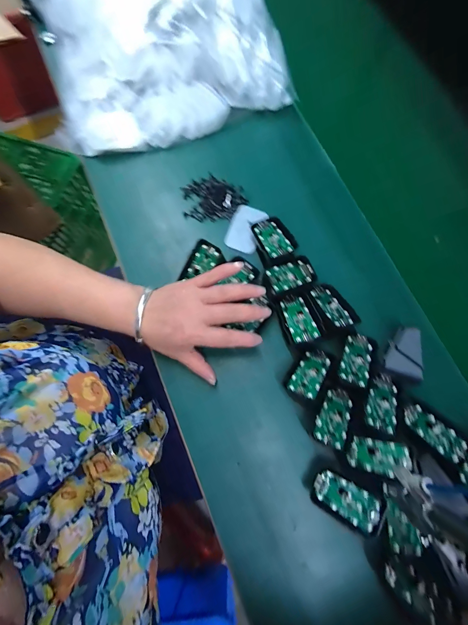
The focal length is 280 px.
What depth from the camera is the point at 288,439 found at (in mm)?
338

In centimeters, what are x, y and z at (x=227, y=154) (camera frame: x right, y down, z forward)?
(-1.0, -24.4, 43.4)

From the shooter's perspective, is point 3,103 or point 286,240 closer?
point 286,240

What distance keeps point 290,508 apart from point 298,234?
0.353 m

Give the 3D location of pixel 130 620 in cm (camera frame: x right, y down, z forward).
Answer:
(-7.3, 21.8, 19.9)

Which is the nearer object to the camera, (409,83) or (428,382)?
(428,382)

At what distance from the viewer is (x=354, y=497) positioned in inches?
11.64

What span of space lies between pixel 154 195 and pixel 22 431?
343mm

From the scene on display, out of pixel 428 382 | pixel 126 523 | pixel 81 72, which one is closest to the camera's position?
pixel 126 523

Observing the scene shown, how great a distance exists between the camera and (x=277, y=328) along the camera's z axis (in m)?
0.387

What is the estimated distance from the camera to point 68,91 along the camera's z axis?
41.1 cm

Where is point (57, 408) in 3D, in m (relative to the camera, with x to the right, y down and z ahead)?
(-0.142, 0.077, 0.227)

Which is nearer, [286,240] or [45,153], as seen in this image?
[286,240]

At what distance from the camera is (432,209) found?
0.730 metres

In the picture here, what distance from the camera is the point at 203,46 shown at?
1.325 ft

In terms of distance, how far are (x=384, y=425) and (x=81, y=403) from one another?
0.306 meters

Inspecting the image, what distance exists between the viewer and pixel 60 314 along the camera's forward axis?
0.993 ft

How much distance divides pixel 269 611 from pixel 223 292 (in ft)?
1.086

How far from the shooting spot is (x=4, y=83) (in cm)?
120.9

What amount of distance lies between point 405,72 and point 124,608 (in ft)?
3.122

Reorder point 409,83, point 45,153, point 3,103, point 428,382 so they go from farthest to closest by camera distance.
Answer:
point 3,103 → point 45,153 → point 409,83 → point 428,382

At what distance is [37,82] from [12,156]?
0.640 meters

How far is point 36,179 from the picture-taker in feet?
2.686
